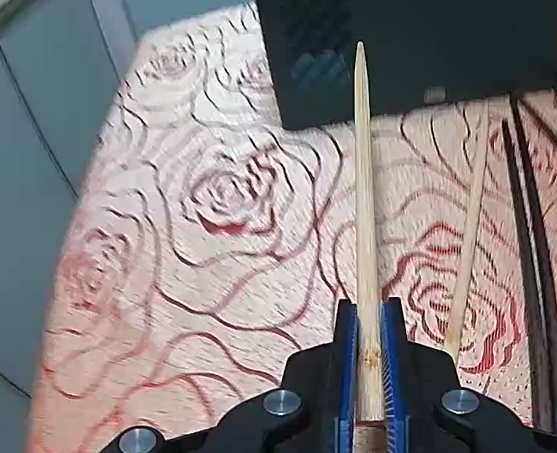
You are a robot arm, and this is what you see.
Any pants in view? no
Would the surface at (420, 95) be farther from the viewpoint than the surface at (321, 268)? yes
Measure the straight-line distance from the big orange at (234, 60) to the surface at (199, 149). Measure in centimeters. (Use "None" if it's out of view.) None
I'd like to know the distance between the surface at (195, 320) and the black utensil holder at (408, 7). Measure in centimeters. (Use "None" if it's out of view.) 20.9
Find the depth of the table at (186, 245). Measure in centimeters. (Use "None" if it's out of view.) 25.3
